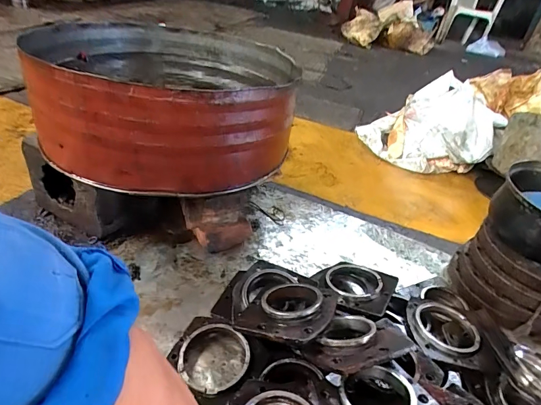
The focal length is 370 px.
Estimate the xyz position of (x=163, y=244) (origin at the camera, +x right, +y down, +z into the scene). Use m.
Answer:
(-0.232, 0.092, 0.807)

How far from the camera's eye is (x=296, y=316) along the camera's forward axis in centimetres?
57.8

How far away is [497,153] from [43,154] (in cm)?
129.5

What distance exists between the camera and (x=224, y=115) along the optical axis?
23.49 inches

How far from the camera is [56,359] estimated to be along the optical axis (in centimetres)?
20.6

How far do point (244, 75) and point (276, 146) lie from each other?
0.897 feet

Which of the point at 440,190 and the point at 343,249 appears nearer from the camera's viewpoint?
the point at 343,249

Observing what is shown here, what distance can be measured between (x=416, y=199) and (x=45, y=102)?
1056mm

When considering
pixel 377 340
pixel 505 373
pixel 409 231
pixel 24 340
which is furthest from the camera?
pixel 409 231

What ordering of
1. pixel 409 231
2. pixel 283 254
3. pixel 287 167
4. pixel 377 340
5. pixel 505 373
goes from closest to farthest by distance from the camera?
pixel 377 340, pixel 505 373, pixel 283 254, pixel 409 231, pixel 287 167

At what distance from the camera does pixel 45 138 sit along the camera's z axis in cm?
61.9

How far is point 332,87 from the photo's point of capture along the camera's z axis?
1839 mm

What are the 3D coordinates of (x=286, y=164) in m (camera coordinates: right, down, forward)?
(0.053, -0.127, 1.228)

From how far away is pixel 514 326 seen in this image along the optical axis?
0.77 meters

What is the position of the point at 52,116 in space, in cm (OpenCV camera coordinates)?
(-34.2, -13.5, 58.6)

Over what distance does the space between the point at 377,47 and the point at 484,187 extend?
1.66m

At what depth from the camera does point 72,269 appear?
236 millimetres

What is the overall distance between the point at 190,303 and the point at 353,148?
2.999ft

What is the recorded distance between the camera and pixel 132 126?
57.1cm

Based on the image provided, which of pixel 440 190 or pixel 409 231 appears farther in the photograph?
pixel 440 190

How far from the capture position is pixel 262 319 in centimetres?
59.0

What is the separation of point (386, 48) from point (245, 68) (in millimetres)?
2107

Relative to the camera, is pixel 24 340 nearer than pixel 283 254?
Yes
